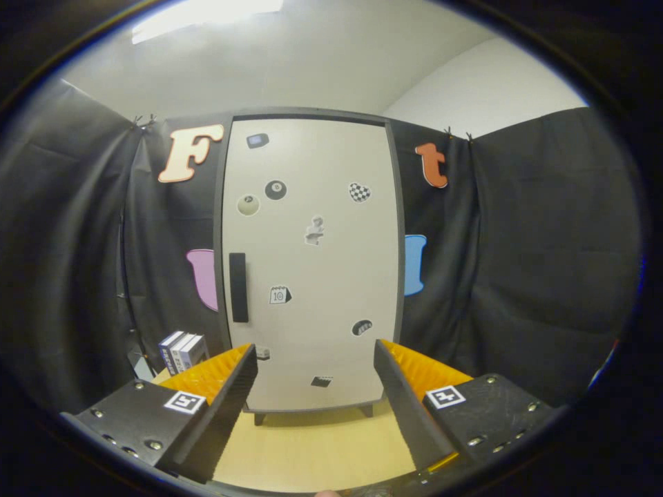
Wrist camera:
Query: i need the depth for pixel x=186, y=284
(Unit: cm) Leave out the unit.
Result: 75.5
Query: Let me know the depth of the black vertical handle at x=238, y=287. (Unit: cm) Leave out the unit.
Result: 38.0
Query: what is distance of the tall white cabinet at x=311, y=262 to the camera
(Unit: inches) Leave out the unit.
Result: 16.7
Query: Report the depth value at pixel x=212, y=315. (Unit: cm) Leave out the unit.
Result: 77.3
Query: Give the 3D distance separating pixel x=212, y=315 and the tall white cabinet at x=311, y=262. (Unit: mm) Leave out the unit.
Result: 622
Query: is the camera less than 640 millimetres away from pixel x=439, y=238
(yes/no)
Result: no
